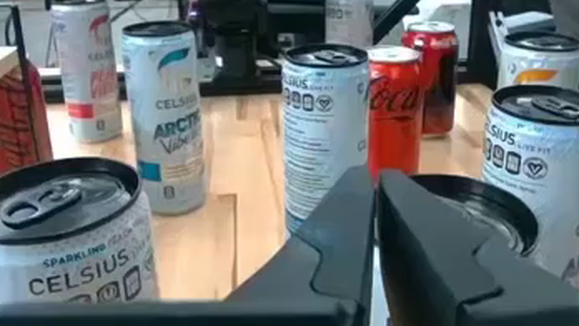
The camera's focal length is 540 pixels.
Q1. You're trying to reach the black-topped can at pixel (x=57, y=246). Move left or right?
A1. Left

Q2. Aligning with the black lid at pixel (x=57, y=198). Lateral correction? Vertical correction?
A2. Left by 0.097 m / down by 0.035 m

Q3. fingertips to the black lid at pixel (x=57, y=198), forward component along the gripper's pointing direction only?
A3. Roughly 0.055 m

Q4. Up or down, in the image from the gripper's camera, to point the fingers at the black-topped can at pixel (x=57, y=246)?
A4. Down

Q5. What's the camera depth reading for the black-topped can at pixel (x=57, y=246)?
A5. Roughly 0.152 m

